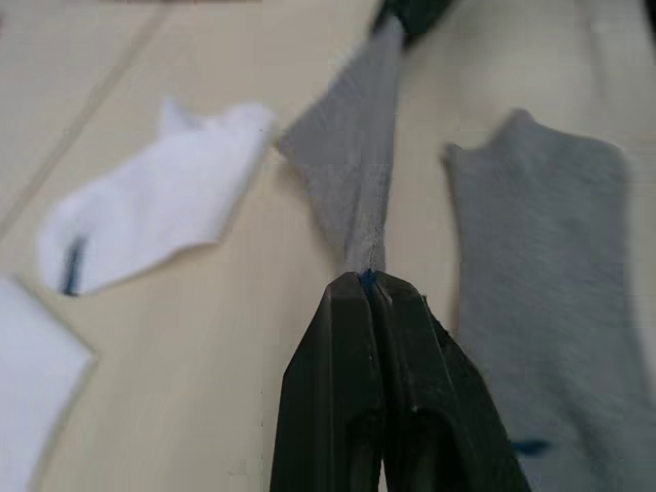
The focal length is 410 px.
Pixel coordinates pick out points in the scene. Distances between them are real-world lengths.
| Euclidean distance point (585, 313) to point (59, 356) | 24.0 centimeters. |
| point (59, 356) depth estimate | 18.9 centimeters. |
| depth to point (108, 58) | 33.6 centimeters. |
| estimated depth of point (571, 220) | 19.7 centimeters. |
